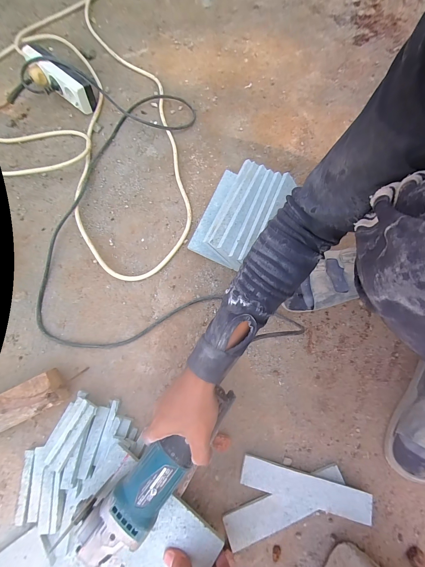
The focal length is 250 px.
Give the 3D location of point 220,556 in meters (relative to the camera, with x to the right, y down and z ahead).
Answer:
(0.012, 0.374, 0.335)

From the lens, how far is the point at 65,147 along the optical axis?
57.7 cm

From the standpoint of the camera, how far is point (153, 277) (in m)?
0.490

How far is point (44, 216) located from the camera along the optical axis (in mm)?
527

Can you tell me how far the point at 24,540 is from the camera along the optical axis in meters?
0.370

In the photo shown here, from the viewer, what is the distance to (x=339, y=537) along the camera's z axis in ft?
1.249

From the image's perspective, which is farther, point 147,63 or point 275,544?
point 147,63

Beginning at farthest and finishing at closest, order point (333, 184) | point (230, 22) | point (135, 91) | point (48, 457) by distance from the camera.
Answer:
point (230, 22) > point (135, 91) > point (48, 457) > point (333, 184)

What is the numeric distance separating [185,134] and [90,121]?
0.234 metres

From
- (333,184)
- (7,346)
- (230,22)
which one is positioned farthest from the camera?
(230,22)

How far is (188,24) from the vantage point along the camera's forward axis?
0.679m

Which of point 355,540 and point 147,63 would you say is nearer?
point 355,540

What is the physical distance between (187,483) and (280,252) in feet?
1.204

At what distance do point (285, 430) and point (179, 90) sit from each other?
80.5 centimetres

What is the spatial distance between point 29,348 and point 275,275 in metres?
0.464

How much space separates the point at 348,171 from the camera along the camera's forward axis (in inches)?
7.84

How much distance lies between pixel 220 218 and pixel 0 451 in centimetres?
54.5

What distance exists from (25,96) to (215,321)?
2.519 ft

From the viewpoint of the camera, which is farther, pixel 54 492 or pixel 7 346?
pixel 7 346

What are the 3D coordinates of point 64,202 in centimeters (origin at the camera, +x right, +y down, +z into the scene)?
(-32.2, -17.6, 53.4)

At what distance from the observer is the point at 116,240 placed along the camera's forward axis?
51.3 centimetres

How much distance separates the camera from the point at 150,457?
30.5 cm

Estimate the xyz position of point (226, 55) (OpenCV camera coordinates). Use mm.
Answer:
(37, -616, 664)
